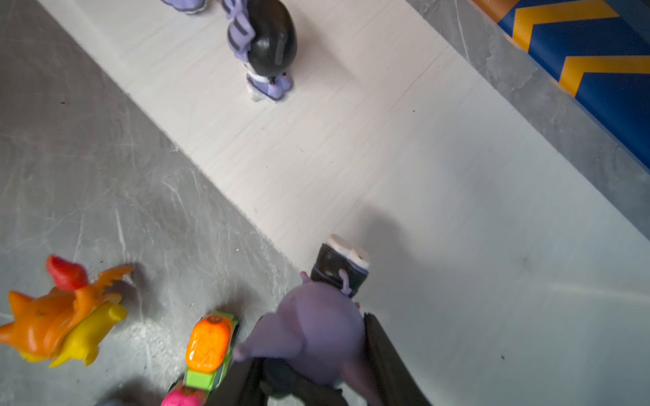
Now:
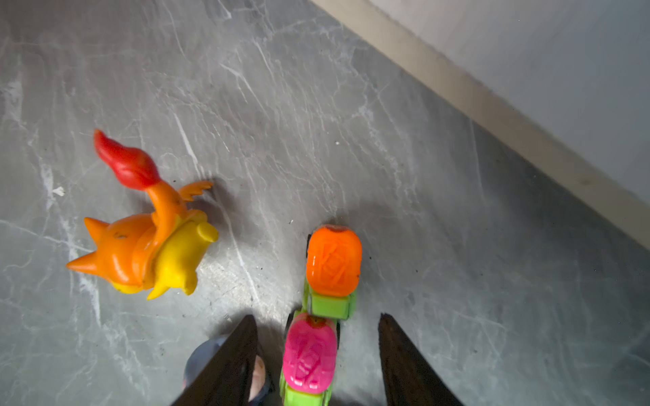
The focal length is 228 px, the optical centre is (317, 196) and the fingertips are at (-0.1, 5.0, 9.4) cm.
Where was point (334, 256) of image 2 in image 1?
[206, 342]
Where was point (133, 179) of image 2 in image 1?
[67, 285]
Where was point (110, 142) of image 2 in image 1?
[58, 260]
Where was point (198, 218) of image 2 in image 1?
[113, 299]
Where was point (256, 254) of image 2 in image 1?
[157, 329]
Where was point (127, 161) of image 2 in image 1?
[67, 274]
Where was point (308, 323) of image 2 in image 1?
[181, 393]
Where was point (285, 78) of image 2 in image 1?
[208, 199]
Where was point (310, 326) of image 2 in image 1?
[182, 394]
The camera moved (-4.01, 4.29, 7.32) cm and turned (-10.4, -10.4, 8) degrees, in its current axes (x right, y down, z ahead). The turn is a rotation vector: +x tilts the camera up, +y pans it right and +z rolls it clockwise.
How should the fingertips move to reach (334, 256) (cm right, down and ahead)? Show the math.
Match in image 1: (206, 342)
Lens distortion: small
Without the rotation = (206, 342) rotated by (10.4, 10.4, -8) degrees = (276, 292)
Shift in x = 276 - 334 = -58 px
Pixels from centre = 276 - 317 = -41 px
Depth = (focal length * move right - pixels from centre * move ahead) / shift = (228 * (-4.01) - (-41) * 7.32) / (-58) = (-914.28 - (-300.12)) / (-58) = -614.16 / (-58) = 10.6 cm
Right of the camera ≈ 0.8 cm
Down from the camera ≈ 2.6 cm
From the fingertips = (right, down, depth) - fingertips = (0.8, 2.6, 10.6) - (-0.1, 5.0, 9.4) = (0.9, -2.4, 1.2) cm
If I closed now, would that point be between the fingertips? no
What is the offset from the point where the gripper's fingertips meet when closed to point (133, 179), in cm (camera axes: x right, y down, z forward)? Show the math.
Match in image 1: (67, 285)
Lens distortion: small, but non-square pixels can throw off triangulation
Depth by eye ≈ 8.1 cm
Right of the camera = (x - centre x) * depth / focal length = (133 - 317) * 8.1 / 228 = -6.5 cm
Down from the camera = (y - centre y) * depth / focal length = (179 - 196) * 8.1 / 228 = -0.6 cm
From the fingertips = (right, down, depth) - fingertips = (-6.5, -0.6, 8.1) - (-0.1, 5.0, 9.4) = (-6.4, -5.6, -1.3) cm
If I closed now, would that point be between the fingertips? no
